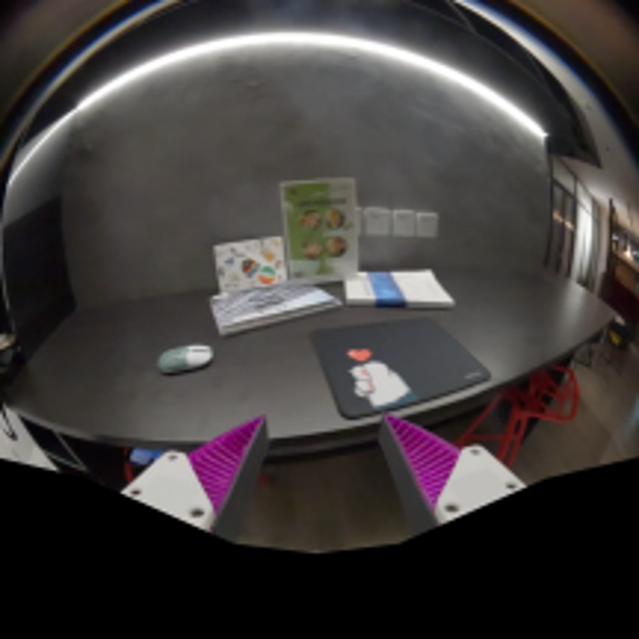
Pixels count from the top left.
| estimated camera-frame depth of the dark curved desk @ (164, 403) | 0.337 metres |
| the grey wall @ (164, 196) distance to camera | 0.636 metres |
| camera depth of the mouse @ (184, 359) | 0.412 metres |
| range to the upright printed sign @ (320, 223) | 0.709 metres |
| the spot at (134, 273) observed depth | 0.712 metres |
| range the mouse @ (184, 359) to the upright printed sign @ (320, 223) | 0.518 metres |
